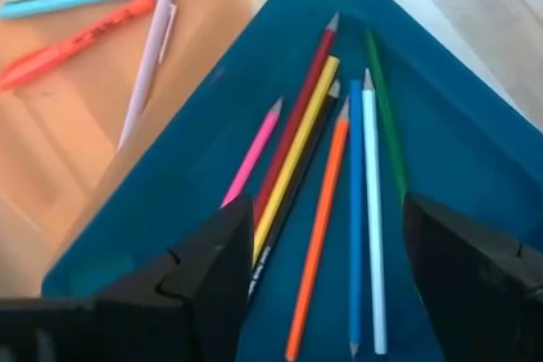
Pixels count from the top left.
How far would my fingertips travel in a straight line to get to the blue tray @ (480, 161)? Spell it out.
one hundred sixty-one millimetres
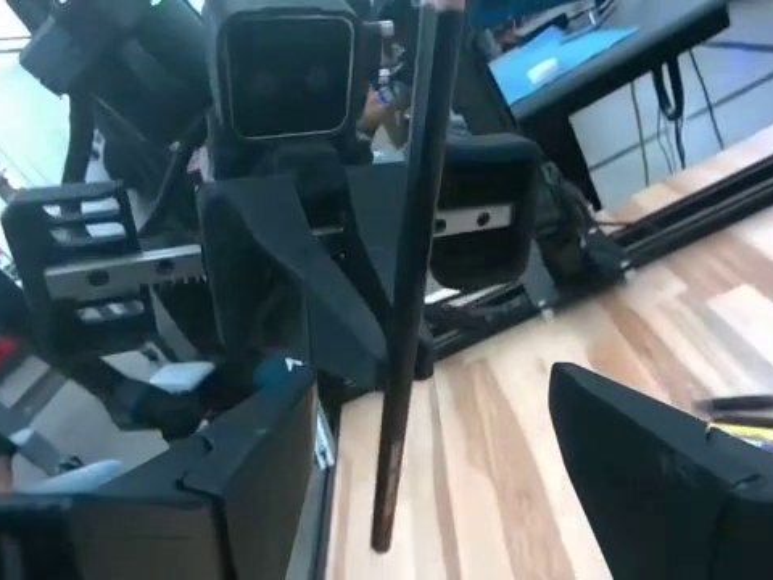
How far would my fingertips travel in a straight line to get to the black pencil @ (408, 242)? Spell it out.
thirty millimetres
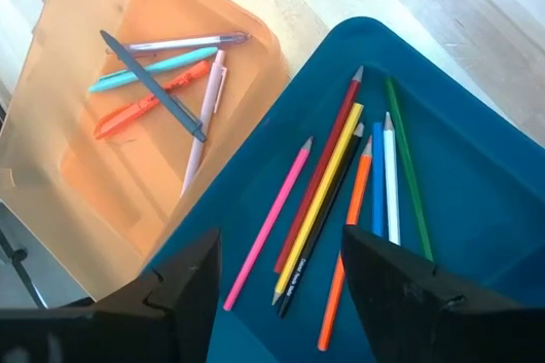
How far would my fingertips travel in a straight line to get to the pencils @ (331, 195)? Spell it out.
one hundred fifty-two millimetres
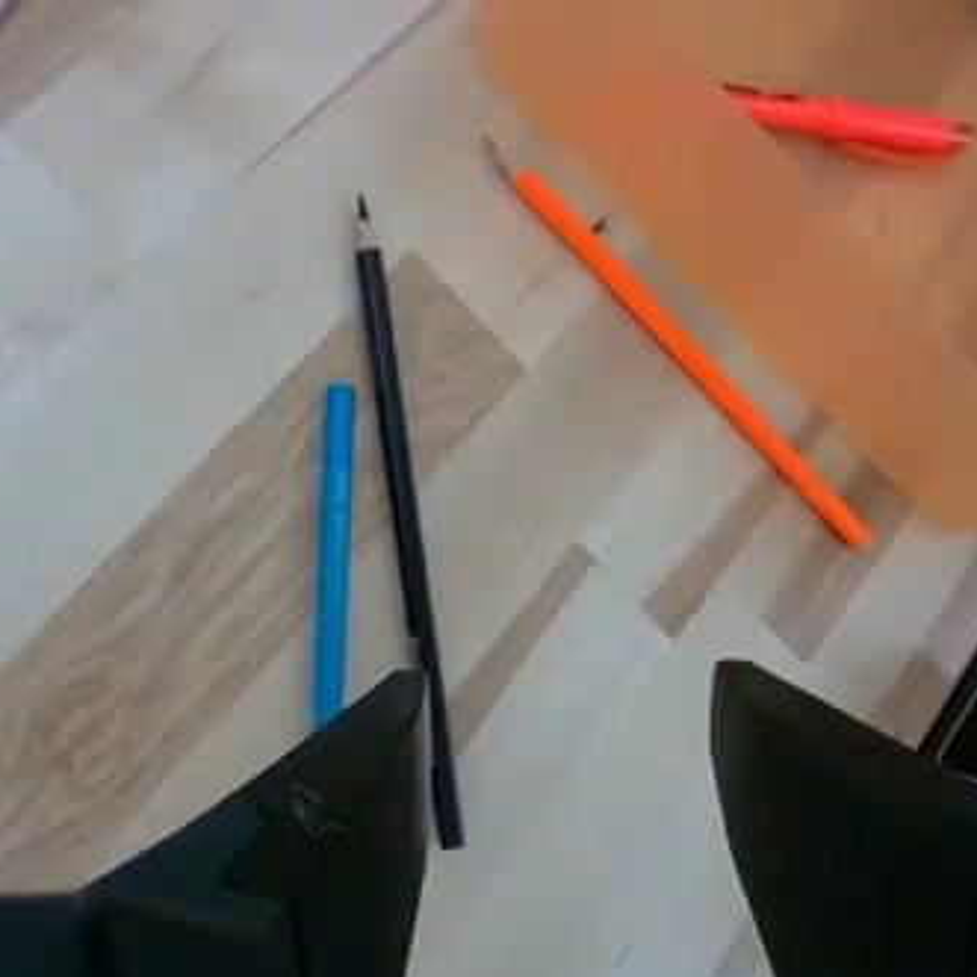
How far would my fingertips travel in a straight line to get to the red-orange pen @ (857, 119)? Spell it out.
two hundred seventy-six millimetres
